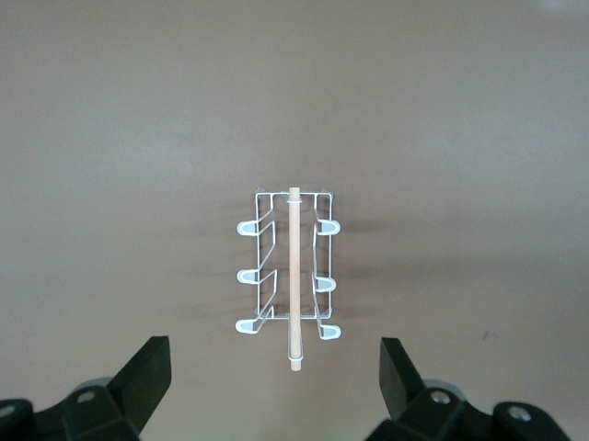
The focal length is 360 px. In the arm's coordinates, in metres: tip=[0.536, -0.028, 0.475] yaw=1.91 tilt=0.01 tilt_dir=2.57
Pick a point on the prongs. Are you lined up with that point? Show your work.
Prongs: at (249, 227)
Going straight down, the gripper lands at: (288, 252)
Offset right in the picture ~ -0.052 m
Offset up in the picture ~ 0.033 m
Picture right, in the arm's axes = (cos(yaw), sin(yaw)) = (cos(1.91), sin(1.91)) = (-0.333, 0.943)
Picture up, in the arm's axes = (-sin(yaw), cos(yaw)) = (-0.943, -0.333)
Move = offset right * picture right + offset up * picture up = -0.052 * (-0.333, 0.943) + 0.033 * (-0.943, -0.333) = (-0.014, -0.060) m
Goal = tip + move = (0.536, -0.028) + (-0.014, -0.060) = (0.522, -0.088) m
Length of the move = sqrt((-0.014)**2 + (-0.060)**2) = 0.062 m
Lined up (within 0.02 m)? 0.062 >= 0.02, so no
